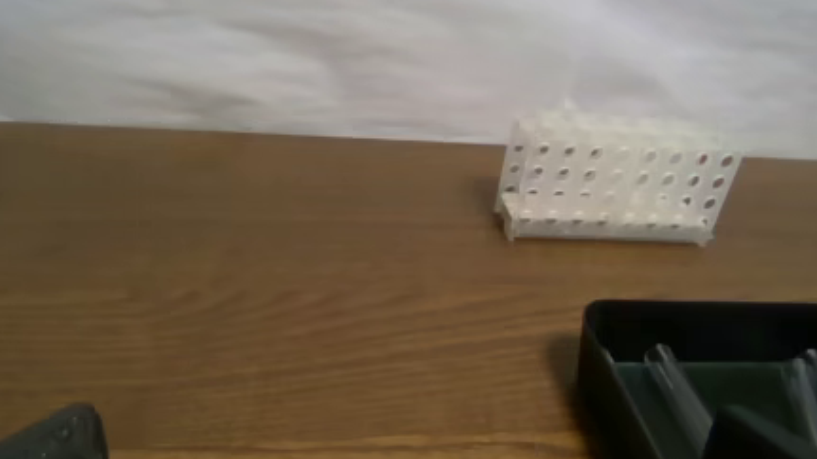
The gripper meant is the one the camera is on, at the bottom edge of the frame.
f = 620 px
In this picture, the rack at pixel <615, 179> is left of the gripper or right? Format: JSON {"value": "right"}
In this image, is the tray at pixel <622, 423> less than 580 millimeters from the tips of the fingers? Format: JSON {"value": true}
